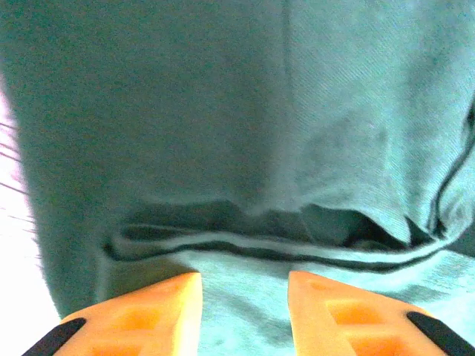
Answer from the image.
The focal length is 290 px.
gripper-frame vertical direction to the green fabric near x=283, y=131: up
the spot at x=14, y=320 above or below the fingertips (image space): below
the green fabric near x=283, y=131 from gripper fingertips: 5 centimeters
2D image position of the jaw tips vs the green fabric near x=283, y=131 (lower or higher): lower
